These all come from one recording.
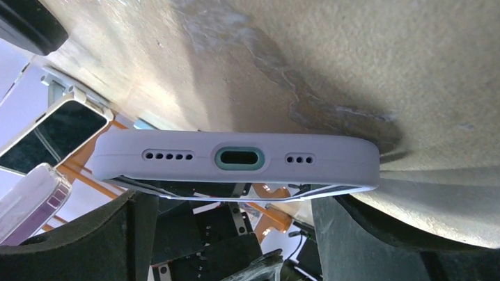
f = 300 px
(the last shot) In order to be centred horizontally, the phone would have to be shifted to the right.
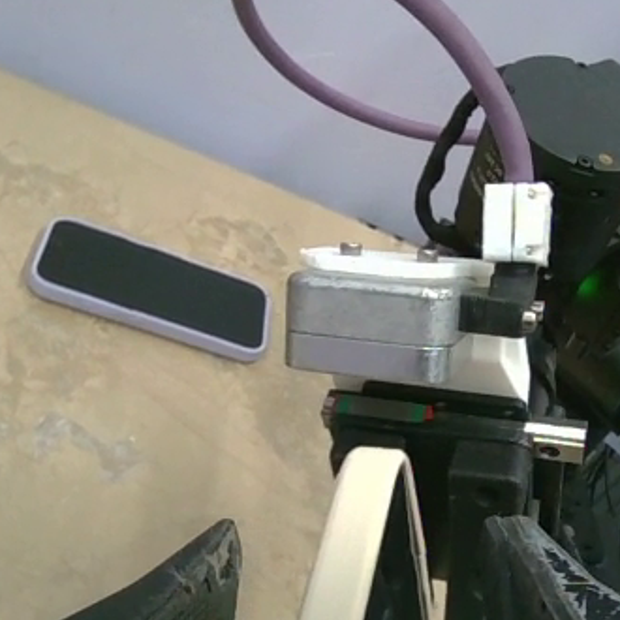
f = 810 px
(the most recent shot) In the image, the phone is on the left.
